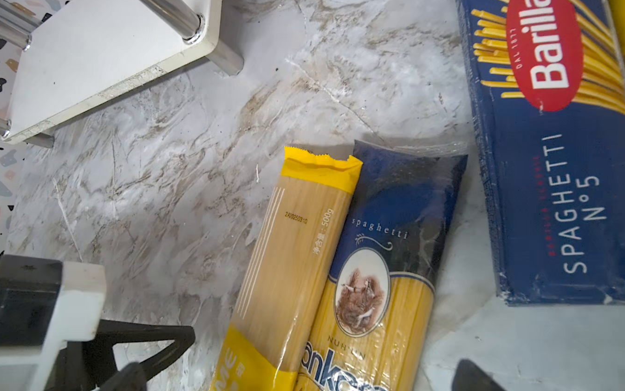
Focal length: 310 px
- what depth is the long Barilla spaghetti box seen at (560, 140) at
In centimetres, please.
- 17.1 centimetres
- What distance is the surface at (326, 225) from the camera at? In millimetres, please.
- 232 millimetres
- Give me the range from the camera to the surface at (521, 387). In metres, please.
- 0.188 metres
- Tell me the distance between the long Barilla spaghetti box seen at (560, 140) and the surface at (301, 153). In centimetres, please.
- 17.8 centimetres
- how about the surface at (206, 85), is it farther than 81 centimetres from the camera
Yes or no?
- No
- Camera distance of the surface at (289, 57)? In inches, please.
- 13.0 inches
